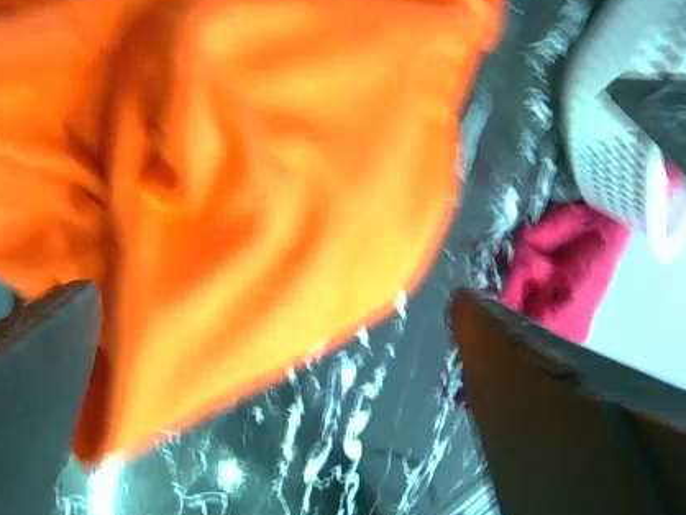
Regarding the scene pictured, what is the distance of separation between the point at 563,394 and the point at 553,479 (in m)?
0.014

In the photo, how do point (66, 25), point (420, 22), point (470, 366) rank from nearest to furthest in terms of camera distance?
1. point (470, 366)
2. point (66, 25)
3. point (420, 22)

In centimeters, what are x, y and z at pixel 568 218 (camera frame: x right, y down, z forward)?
(19.6, -3.5, 57.9)

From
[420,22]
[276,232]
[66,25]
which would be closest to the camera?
[66,25]

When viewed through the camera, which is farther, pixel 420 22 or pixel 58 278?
pixel 420 22

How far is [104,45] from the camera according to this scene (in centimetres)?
18.4

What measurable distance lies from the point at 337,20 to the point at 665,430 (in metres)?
0.204

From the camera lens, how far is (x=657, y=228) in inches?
20.23

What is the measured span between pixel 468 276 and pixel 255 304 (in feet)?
0.974

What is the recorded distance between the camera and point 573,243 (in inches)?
23.28

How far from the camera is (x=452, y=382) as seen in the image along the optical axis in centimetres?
58.3

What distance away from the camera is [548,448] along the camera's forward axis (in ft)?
0.327

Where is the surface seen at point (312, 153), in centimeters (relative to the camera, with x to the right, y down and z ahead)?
(-1.2, -4.1, 24.9)

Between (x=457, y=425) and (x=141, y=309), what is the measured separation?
0.489 meters

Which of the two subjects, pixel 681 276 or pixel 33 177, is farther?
pixel 681 276

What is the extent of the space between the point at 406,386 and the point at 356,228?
0.261m

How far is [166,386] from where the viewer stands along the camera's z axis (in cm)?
22.7

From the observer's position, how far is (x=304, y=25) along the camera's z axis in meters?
0.228

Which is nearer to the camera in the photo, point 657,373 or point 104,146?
point 104,146

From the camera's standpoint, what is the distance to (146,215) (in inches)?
7.88

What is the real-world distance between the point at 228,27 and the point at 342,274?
124 mm

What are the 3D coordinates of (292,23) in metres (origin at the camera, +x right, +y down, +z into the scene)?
(-0.018, -0.084, 0.224)

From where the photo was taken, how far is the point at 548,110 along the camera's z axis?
498 mm
